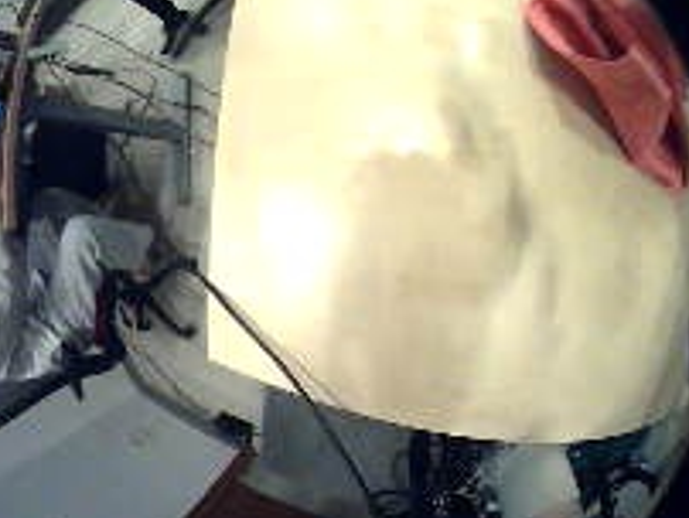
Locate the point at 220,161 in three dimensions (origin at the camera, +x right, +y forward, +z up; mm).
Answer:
(-114, 213, 95)

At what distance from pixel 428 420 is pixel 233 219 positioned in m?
0.27

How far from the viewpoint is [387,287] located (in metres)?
0.21

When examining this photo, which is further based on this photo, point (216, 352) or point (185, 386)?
point (185, 386)

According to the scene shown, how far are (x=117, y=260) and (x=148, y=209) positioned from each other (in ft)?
2.02

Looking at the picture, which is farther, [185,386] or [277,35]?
[185,386]

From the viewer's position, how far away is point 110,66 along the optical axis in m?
0.97

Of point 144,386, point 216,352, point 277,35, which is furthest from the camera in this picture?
point 144,386

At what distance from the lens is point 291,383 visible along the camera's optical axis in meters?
0.23

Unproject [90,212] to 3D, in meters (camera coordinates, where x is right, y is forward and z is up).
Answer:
(-1.029, 0.703, 0.203)

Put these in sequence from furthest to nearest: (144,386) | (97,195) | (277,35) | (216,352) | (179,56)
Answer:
(144,386)
(97,195)
(179,56)
(216,352)
(277,35)

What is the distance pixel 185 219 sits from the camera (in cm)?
105.4

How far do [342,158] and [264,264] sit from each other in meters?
0.12

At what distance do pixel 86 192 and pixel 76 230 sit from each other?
1.01 m

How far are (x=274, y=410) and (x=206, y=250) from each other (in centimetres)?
86.9

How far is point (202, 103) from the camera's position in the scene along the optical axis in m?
0.92

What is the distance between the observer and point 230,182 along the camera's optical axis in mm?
215

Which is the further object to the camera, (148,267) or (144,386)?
(144,386)

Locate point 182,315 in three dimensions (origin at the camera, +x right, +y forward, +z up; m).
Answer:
(-0.849, 1.159, -0.312)

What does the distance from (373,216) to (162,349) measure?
1.66 m

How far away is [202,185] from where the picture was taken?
1.00m

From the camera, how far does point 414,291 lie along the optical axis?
0.680 ft

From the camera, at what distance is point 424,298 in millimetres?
207
